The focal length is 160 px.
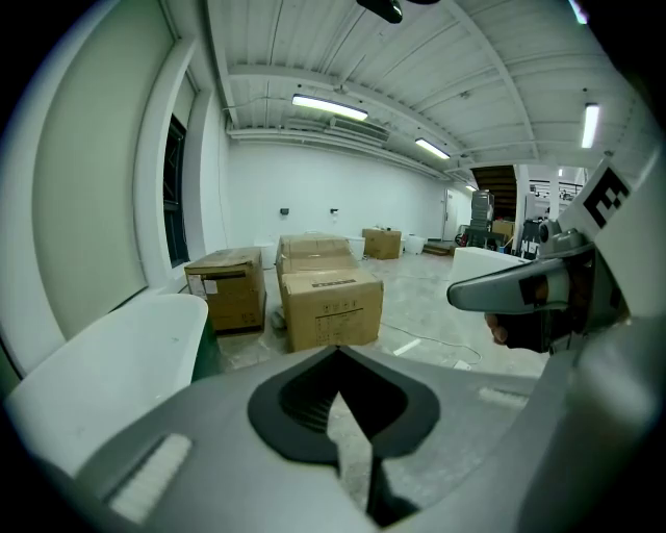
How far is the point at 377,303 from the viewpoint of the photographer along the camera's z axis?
2.917 ft

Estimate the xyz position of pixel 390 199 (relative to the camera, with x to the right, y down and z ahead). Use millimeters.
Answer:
(1458, -1791, 3704)

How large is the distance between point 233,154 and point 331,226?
2406mm

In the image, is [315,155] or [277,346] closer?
[277,346]

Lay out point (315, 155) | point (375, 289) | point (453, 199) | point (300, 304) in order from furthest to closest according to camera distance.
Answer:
point (453, 199), point (315, 155), point (375, 289), point (300, 304)

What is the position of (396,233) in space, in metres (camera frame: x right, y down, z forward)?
(1.348, -0.758, 3.177)

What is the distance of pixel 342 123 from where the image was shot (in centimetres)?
215.2

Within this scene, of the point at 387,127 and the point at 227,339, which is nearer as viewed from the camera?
the point at 227,339

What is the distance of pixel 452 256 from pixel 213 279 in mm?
4992

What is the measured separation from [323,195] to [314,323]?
9.636ft

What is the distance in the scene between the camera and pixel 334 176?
305.5 centimetres

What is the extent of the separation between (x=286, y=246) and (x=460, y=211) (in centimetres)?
694.6

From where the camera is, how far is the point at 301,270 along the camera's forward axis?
100.8cm

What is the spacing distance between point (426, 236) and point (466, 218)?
2967mm

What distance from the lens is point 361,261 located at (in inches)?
119.91

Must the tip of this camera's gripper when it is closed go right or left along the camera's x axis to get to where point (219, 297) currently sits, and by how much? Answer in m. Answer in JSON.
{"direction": "left", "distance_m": 0.744}

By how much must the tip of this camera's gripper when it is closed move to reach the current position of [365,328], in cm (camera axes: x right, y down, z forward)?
(18.7, 30.8, 80.3)

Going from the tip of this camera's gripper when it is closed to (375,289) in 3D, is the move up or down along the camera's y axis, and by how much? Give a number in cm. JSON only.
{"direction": "down", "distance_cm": 6.2}

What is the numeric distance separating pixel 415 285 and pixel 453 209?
16.105 feet

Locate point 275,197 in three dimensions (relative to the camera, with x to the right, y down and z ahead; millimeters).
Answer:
(-1112, -1372, 2741)

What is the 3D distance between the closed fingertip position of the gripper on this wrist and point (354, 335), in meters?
0.869

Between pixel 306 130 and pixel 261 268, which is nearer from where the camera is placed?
pixel 261 268

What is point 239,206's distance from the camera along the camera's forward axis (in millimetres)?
2521

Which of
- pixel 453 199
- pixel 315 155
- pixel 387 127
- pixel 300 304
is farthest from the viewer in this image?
pixel 453 199

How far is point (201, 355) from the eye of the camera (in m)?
0.265

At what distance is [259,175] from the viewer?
2.516 m

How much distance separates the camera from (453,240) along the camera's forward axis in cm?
499.5
